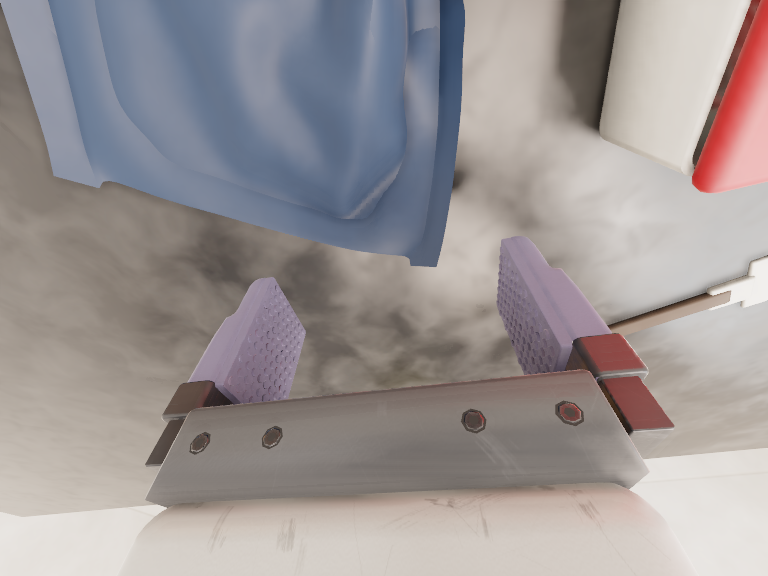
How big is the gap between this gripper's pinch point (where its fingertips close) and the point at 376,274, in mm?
71

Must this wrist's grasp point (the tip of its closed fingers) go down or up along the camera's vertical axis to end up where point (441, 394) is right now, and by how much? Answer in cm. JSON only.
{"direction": "down", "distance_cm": 2.2}

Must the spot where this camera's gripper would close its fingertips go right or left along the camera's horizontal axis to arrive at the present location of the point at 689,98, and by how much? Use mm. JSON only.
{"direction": "right", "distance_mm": 97}

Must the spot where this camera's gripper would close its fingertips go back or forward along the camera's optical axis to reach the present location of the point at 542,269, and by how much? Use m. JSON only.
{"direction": "back", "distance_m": 0.037}

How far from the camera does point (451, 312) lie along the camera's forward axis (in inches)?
8.88

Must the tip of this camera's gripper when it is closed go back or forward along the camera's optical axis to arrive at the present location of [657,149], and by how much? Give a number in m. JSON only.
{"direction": "back", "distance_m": 0.020}

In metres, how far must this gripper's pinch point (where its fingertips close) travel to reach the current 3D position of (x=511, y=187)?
0.095

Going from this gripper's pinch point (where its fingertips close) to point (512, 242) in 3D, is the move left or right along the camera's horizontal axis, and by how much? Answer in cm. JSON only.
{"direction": "right", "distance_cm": 4.6}

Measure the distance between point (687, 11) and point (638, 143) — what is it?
4.1 cm

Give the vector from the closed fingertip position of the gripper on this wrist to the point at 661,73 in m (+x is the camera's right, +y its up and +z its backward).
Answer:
(0.095, 0.077, 0.029)

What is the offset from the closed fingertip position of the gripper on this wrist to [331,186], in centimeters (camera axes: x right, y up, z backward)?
(-2.9, 5.2, -1.3)

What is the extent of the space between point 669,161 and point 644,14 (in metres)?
0.053

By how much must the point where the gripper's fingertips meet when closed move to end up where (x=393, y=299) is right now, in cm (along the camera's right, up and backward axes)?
(0.4, -0.7, -8.5)

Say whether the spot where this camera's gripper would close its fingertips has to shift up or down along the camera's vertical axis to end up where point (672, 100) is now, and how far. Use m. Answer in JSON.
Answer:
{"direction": "up", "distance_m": 0.066}

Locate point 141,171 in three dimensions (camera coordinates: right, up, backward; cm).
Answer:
(-12.1, 5.8, -14.5)

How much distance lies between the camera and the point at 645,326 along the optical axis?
0.750ft

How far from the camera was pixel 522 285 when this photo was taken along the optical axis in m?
0.096

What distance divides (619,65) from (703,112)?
4.6 cm

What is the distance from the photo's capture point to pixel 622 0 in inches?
4.40

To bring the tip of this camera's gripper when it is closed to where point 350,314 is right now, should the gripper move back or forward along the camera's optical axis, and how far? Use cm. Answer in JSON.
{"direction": "forward", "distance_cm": 9.5}
